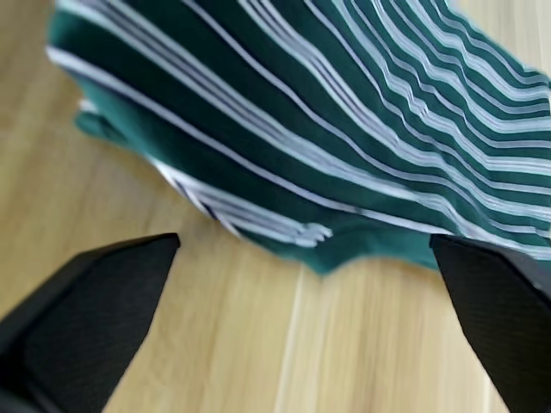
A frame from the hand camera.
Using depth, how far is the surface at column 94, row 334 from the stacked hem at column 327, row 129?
13.2 cm

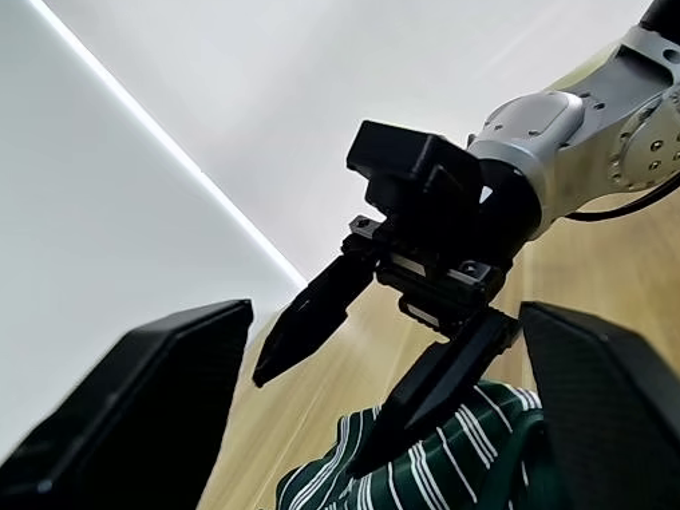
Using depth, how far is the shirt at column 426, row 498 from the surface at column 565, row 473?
17.5 cm

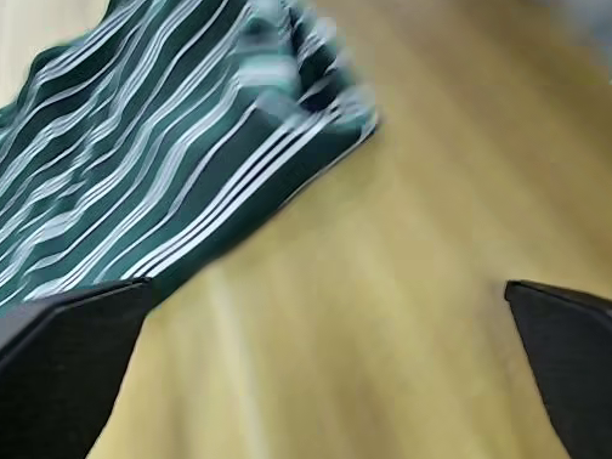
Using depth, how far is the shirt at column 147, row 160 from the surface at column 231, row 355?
10.9 cm

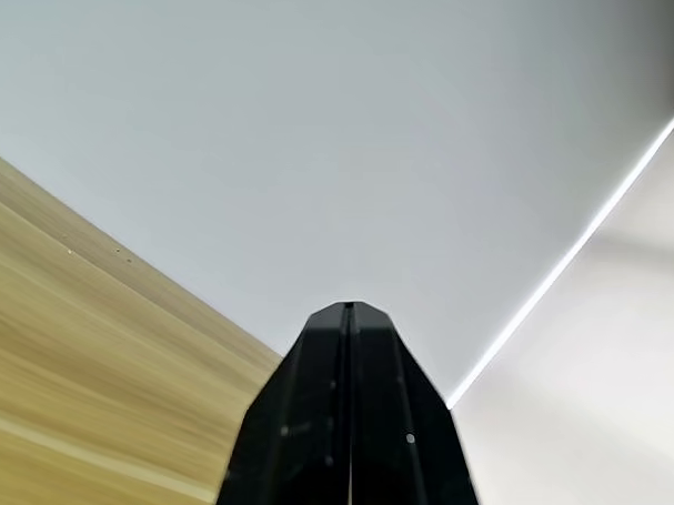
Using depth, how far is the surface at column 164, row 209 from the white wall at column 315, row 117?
30.2 cm

